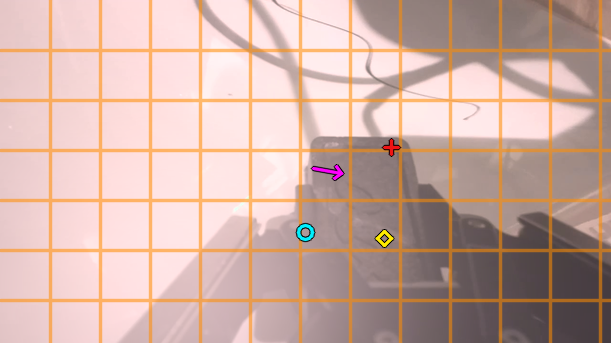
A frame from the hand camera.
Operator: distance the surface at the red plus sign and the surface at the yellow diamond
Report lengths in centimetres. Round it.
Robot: 5cm
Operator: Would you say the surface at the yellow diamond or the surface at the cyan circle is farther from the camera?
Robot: the surface at the yellow diamond
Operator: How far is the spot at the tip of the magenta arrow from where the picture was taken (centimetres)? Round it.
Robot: 16cm
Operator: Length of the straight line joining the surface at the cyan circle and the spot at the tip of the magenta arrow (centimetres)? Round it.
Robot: 5cm
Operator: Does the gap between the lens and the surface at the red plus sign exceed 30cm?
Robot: nope
